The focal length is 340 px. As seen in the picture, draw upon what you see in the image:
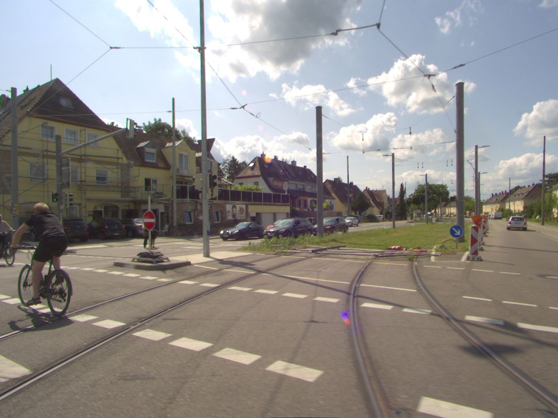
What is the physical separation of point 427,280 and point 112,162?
30038 millimetres

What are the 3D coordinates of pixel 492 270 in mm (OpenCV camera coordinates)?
(6298, 1751, 9658)

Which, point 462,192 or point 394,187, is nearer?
point 462,192

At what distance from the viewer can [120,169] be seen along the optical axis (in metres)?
31.9

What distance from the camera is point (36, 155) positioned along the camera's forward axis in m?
26.9

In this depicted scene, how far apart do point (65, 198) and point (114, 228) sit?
190 inches

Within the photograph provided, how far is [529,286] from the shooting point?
753cm

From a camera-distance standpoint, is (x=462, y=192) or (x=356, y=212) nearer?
(x=462, y=192)

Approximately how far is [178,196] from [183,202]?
0.63m

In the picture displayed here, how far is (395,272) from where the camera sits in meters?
9.27

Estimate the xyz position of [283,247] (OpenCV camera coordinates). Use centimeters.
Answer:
(22, 181, 1685)

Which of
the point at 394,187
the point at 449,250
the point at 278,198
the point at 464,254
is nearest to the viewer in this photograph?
the point at 464,254

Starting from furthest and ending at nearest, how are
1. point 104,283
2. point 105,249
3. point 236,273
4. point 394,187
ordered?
point 394,187
point 105,249
point 236,273
point 104,283

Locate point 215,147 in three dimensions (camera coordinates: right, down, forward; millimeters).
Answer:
(-2494, -2336, 13779)

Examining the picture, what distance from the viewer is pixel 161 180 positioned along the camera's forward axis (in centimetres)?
3536

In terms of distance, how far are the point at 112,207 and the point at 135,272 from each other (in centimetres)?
2760

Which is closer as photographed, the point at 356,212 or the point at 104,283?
the point at 104,283

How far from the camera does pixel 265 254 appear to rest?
46.5 feet

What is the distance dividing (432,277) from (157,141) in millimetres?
34544

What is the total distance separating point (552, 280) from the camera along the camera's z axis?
8.26 m

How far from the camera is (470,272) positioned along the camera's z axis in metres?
9.39

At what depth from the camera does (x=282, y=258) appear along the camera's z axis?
509 inches

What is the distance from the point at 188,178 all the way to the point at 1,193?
13.9 m
